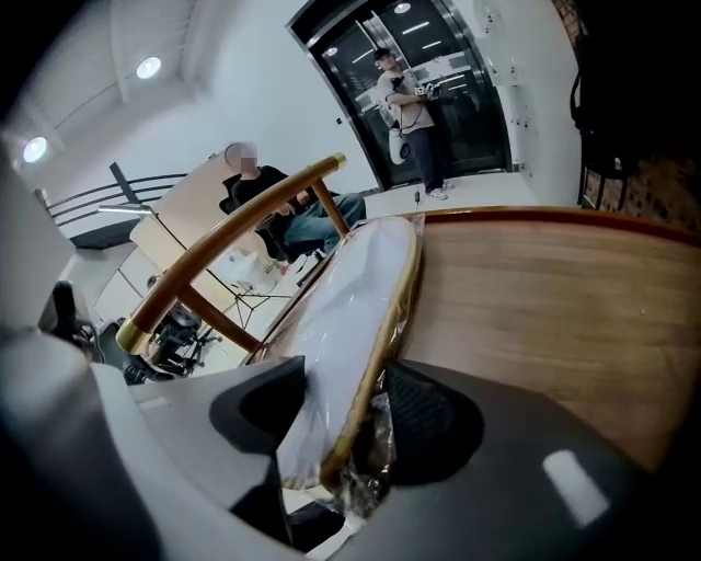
Camera-wise, the spot at pixel (459,184) or the spot at pixel (295,191), which is closer?
Answer:
The spot at pixel (295,191) is the nearer one.
Is the spot at pixel (345,128) less than 1 m out from the lens? Write 1 for yes and 0 for no.
Answer:
0
Where in the image do you see the slipper, and how far from the camera (in metres)? If something is missing from the image, reply missing.
Answer:
(351,318), 0.13 m
